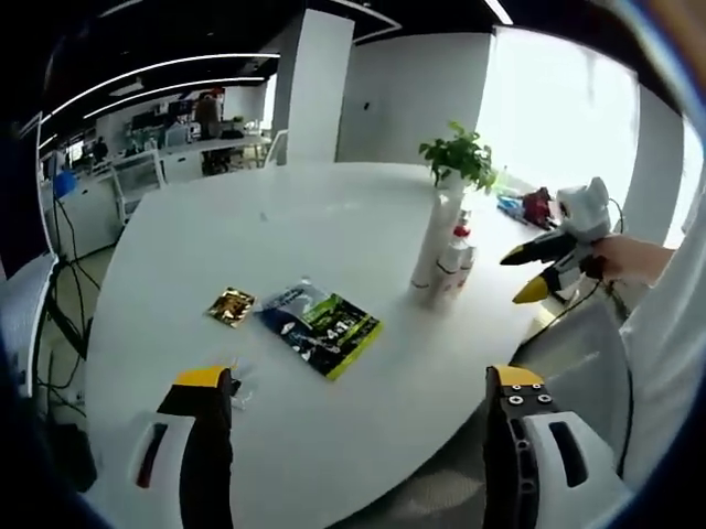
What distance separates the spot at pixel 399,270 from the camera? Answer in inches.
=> about 17.8 inches
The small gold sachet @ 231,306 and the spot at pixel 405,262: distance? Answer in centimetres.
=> about 33.9 centimetres
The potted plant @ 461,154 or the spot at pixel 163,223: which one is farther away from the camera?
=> the potted plant @ 461,154
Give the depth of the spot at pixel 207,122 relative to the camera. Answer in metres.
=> about 2.736 metres
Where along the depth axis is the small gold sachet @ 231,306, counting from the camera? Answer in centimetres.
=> about 31.2 centimetres
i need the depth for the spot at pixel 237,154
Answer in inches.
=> about 129.0 inches
